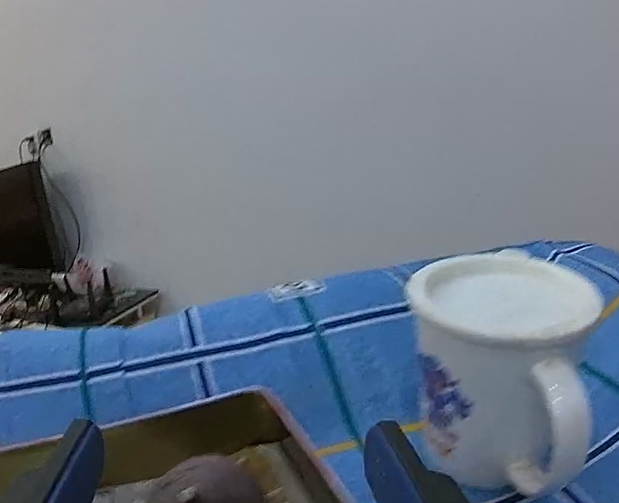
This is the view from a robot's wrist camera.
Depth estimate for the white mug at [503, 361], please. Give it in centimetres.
Estimated at 17.7 centimetres.
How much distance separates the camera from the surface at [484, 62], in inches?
38.3 inches, roughly.
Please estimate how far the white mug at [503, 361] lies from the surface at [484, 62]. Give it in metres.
Just about 0.994 metres.
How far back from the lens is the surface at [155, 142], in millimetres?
1395 millimetres from the camera.
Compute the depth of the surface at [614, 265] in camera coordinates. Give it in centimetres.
I'd estimate 32.1 centimetres.
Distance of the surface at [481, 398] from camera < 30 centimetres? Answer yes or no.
yes
